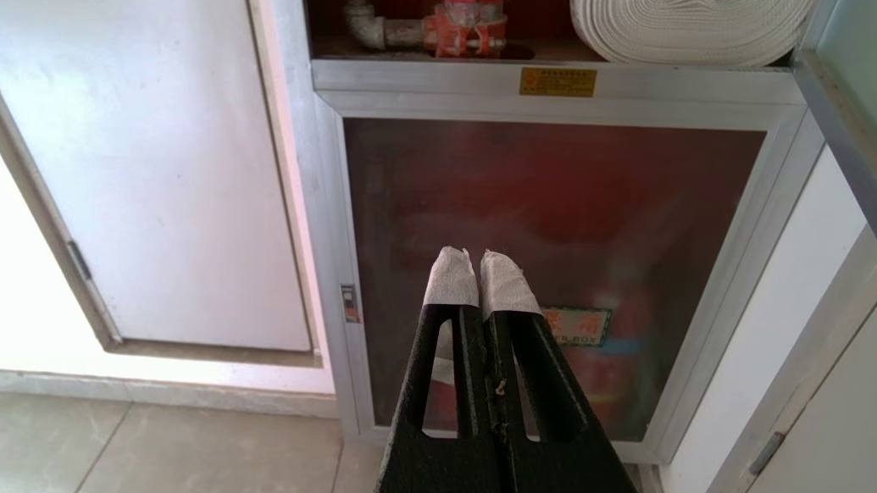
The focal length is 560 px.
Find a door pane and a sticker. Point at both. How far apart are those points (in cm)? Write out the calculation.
Door pane: pixel (602, 202), depth ≈ 79.9 cm
Sticker: pixel (546, 80), depth ≈ 69.6 cm
Gap in the image plane ≈ 17.1 cm
Depth gap = 79.9 - 69.6 = 10.3 cm
Distance = √(gap in the image plane² + depth gap²) = √(17.1² + 10.3²) = 20.0 cm
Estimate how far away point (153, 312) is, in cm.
135.0
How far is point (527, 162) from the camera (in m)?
0.770
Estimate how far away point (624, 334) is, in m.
0.956
